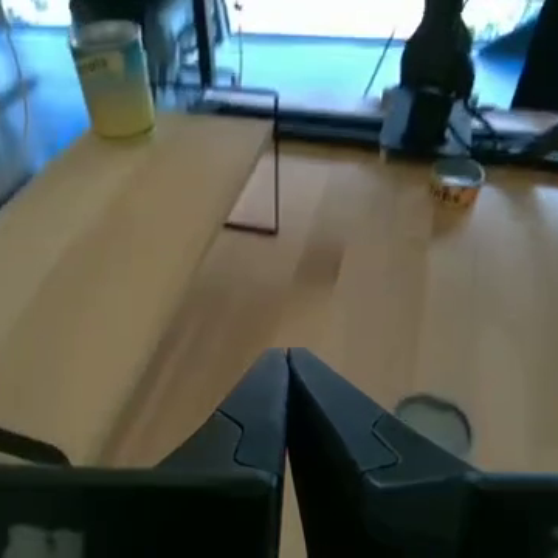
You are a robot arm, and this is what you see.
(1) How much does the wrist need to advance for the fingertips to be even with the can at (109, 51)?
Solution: 396 mm.
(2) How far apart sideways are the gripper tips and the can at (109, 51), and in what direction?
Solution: 125 mm left.
